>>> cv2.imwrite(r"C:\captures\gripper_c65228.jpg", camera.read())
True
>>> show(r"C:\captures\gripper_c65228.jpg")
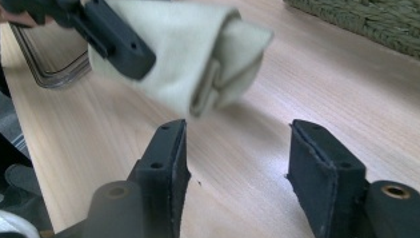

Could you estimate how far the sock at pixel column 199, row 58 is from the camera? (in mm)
124 millimeters
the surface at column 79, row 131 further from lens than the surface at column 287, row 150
Yep
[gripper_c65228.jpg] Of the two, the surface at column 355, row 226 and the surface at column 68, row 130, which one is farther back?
The surface at column 68, row 130
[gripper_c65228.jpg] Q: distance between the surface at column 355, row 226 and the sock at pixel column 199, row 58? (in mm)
85 millimeters
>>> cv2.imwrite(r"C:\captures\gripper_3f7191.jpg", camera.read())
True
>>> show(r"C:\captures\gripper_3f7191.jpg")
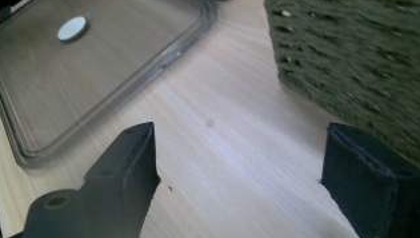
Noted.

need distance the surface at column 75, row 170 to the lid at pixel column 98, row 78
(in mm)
88 millimeters
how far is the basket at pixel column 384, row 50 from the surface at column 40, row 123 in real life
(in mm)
252 millimeters
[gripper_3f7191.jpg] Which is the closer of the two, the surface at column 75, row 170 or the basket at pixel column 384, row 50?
The basket at pixel column 384, row 50
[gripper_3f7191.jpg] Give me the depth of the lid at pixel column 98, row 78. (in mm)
256 millimeters
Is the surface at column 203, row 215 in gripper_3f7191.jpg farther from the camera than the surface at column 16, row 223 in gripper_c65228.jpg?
Nope
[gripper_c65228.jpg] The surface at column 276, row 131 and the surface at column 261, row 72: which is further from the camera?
The surface at column 261, row 72
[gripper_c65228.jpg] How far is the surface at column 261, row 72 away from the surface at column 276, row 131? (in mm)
42 millimeters
